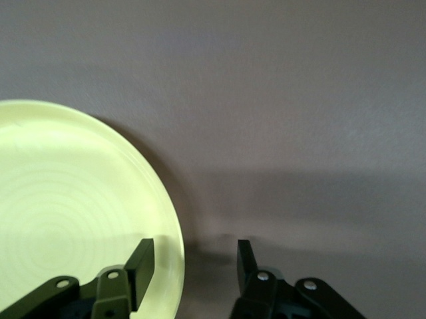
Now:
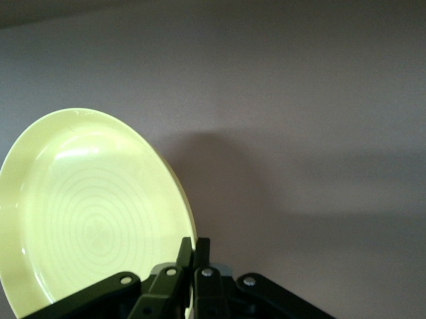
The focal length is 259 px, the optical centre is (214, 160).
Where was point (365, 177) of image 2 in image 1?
[398, 137]
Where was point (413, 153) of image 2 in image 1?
out of view
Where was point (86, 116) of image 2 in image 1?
moved
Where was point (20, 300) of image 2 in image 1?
out of view
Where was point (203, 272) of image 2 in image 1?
on the gripper
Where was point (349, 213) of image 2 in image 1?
[367, 193]
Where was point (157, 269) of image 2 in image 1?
moved
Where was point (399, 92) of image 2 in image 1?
out of view
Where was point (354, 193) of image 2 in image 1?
[379, 161]
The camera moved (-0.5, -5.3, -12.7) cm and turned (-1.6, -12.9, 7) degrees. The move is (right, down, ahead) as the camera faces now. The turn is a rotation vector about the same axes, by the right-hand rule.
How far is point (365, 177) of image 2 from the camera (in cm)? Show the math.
In image 1: (398, 137)
Lens distortion: small
Corrected for the turn = (398, 137) rotated by (1.6, 12.9, -7) degrees = (500, 92)
Disparity in x = 500 - 365 = 135 px
Pixels from centre = 500 - 214 = 286 px
Depth = (focal length * move right - pixels from centre * move ahead) / disparity = (259 * (-0.5) - 286 * (-12.7)) / 135 = (-129.5 - (-3632.2)) / 135 = 3502.7 / 135 = 25.9 cm
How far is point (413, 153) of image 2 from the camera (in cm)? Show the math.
In image 1: out of view, so can't triangulate
Estimated depth: about 24.9 cm
